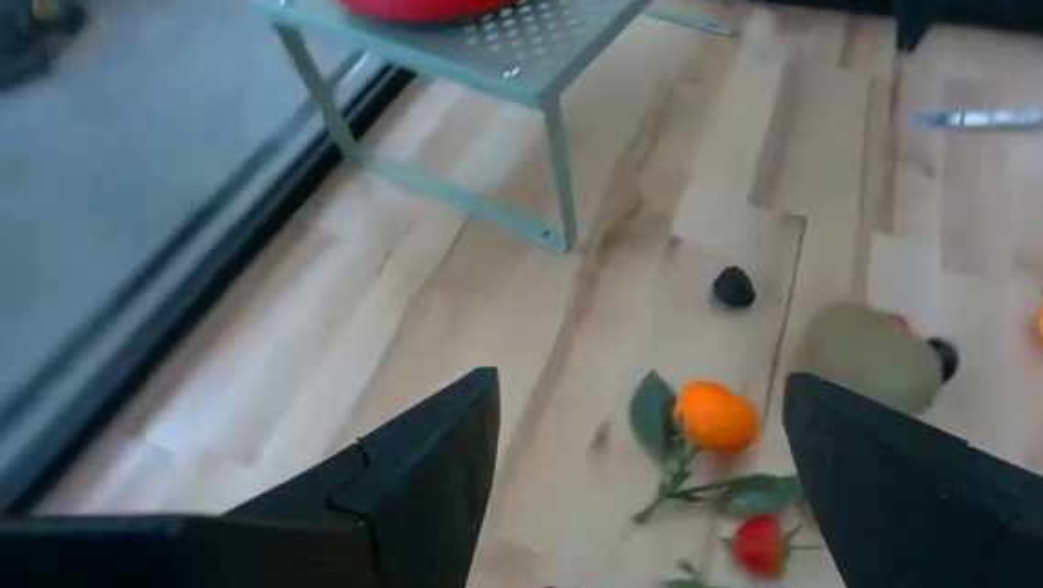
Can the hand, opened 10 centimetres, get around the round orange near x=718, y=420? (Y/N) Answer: Y
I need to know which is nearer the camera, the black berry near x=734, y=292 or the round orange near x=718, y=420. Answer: round orange
